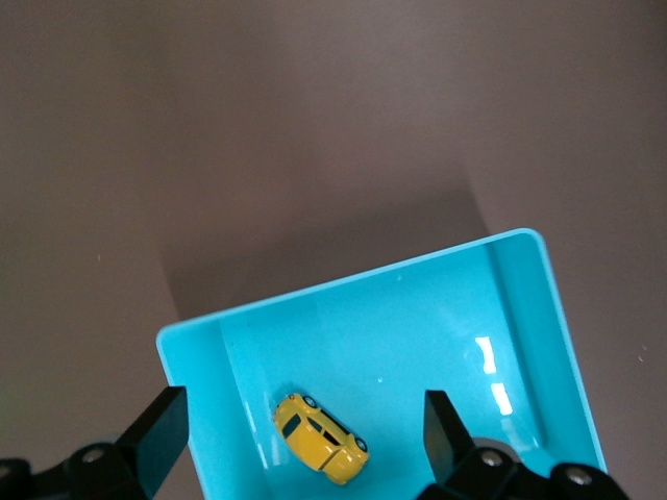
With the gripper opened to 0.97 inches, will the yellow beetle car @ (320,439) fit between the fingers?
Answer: No
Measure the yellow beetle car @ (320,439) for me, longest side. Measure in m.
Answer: 0.105 metres
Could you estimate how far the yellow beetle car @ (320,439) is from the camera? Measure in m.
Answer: 0.396 metres
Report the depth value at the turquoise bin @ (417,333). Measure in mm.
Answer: 419 millimetres
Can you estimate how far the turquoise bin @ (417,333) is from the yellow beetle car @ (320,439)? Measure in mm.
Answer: 143 millimetres
